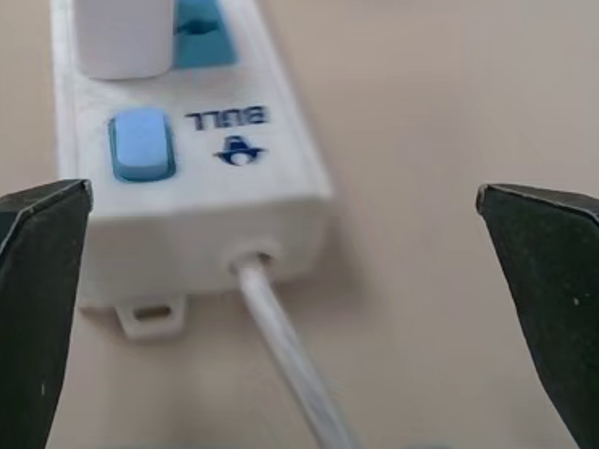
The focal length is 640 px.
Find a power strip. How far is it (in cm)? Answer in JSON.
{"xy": [241, 191], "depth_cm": 13.8}
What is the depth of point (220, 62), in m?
0.169
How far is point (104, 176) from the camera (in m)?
0.137
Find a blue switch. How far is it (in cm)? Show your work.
Pixel: (138, 131)
Edges: (111, 150), (170, 141)
Size in pixels = √((170 - 111)² + (150 - 141)²) = 60 px
True size ≈ 1.3 cm
Distance = focal length · true size / size in pixels = 640 · 1.3 / 60 = 13.9 cm
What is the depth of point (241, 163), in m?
0.143
